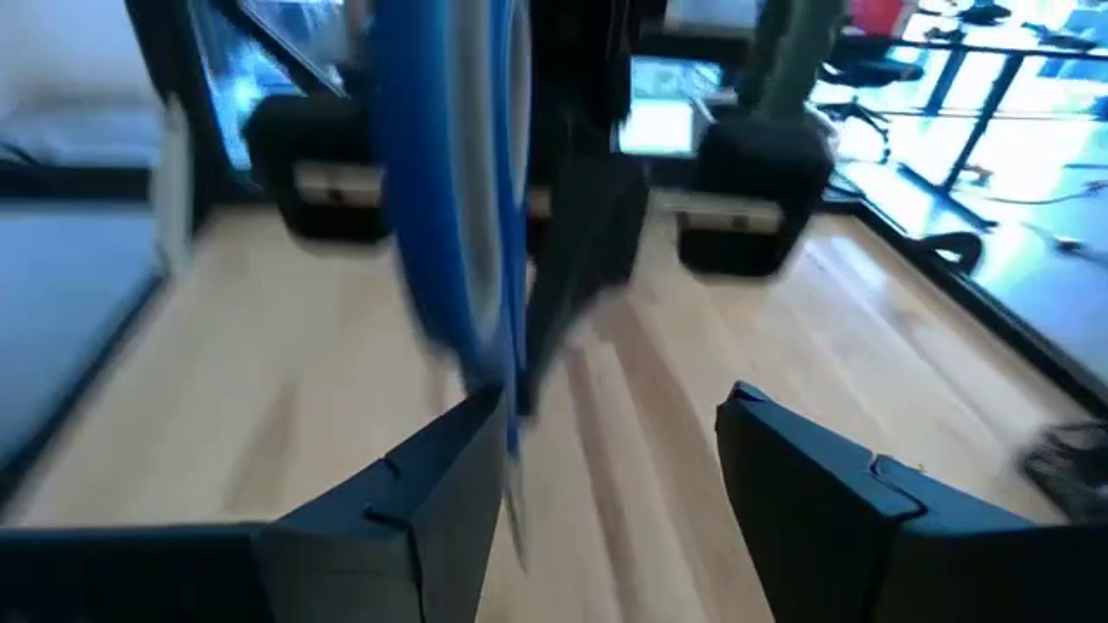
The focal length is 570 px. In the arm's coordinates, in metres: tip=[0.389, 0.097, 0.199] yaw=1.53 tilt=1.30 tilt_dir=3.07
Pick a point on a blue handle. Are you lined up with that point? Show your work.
Blue handle: pixel (461, 206)
Where the gripper would land if lowered straight down: below the image
Error right in the image: about -0.029 m
Error up in the image: about -0.006 m, ignoring height (the point only appears above the landing spot because of the viewpoint)
Image right, in the arm's axes = (cos(yaw), sin(yaw)) = (cos(1.53), sin(1.53)) = (0.041, 0.999)
Image up, in the arm's axes = (-sin(yaw), cos(yaw)) = (-0.999, 0.041)
Move = error right * image right + error up * image up = -0.029 * (0.041, 0.999) + (-0.006) * (-0.999, 0.041) = (0.005, -0.029) m
New position = tip + move = (0.389, 0.097) + (0.005, -0.029) = (0.394, 0.068) m
Length of the move = sqrt(0.005^2 + (-0.029)^2) = 0.029 m
Lined up (within 0.02 m)? 0.029 >= 0.02, so no
